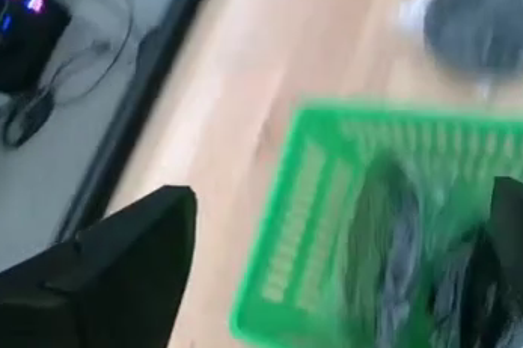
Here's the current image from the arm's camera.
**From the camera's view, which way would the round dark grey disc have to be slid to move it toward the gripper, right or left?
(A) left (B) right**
A

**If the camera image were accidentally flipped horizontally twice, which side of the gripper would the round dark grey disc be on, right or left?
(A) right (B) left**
A

